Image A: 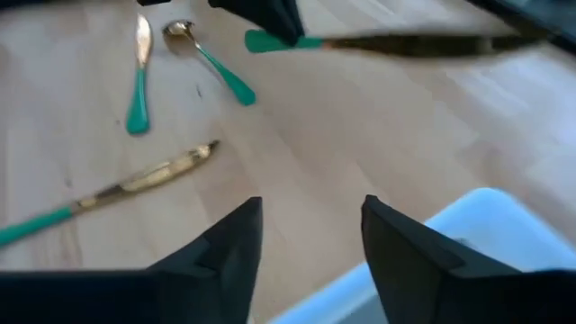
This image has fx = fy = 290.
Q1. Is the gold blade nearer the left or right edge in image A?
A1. left

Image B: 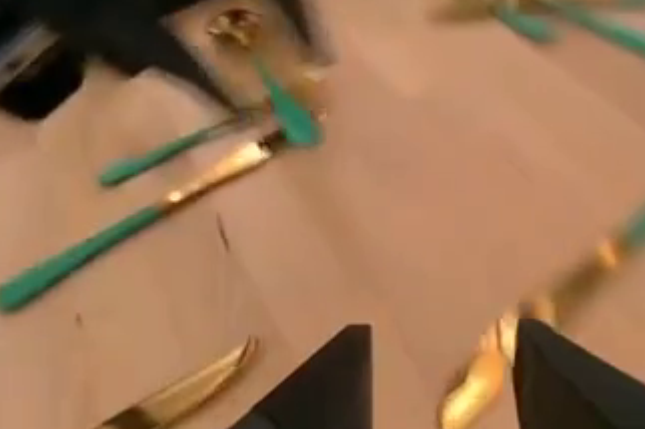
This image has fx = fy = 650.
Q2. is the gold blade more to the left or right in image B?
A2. left

